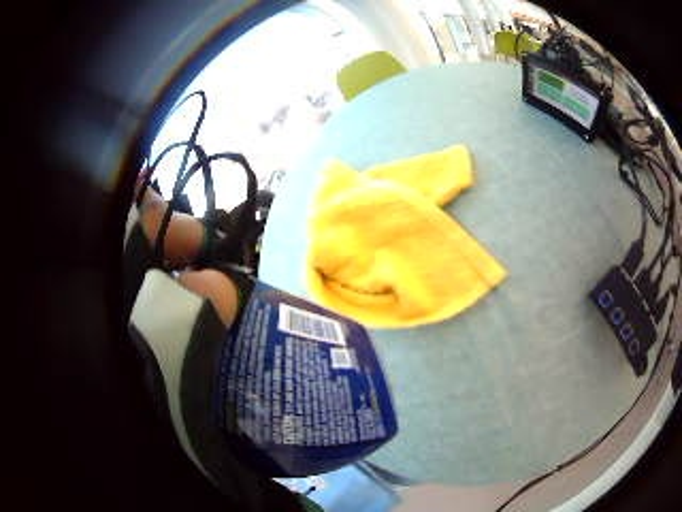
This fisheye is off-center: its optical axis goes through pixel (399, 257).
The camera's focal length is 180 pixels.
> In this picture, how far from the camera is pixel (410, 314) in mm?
155 mm
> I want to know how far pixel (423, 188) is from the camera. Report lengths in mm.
186 mm
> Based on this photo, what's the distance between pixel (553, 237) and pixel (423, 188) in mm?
148 mm
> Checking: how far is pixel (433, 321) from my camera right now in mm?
146 mm
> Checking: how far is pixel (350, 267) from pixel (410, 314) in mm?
78 mm
